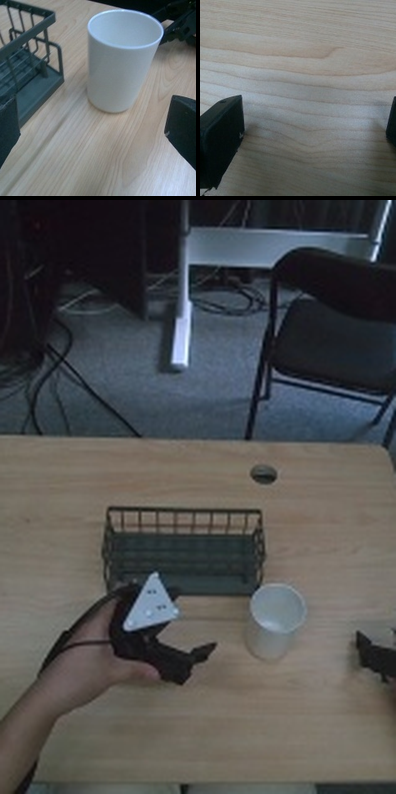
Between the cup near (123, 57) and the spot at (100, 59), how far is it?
Roughly 0.9 inches.
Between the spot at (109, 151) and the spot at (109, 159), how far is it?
Roughly 0.4 inches.
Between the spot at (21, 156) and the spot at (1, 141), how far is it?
Roughly 5.0 inches.
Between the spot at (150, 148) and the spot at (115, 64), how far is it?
Roughly 4.2 inches.
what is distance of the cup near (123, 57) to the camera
Roughly 6.3 inches.
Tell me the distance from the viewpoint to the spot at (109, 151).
Roughly 7.9 inches.
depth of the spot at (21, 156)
Roughly 7.3 inches.
